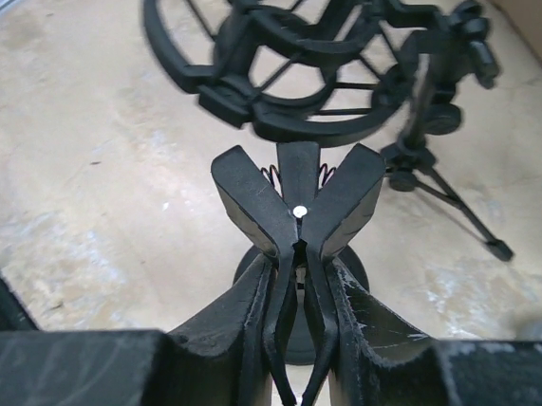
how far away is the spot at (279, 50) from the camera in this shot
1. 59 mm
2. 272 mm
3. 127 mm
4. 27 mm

3

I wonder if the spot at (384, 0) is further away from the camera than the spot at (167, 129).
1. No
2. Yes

1

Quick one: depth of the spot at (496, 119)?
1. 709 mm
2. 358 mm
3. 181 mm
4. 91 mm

2

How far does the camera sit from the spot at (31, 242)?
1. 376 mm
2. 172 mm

1

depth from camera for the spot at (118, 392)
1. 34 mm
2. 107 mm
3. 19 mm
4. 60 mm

1

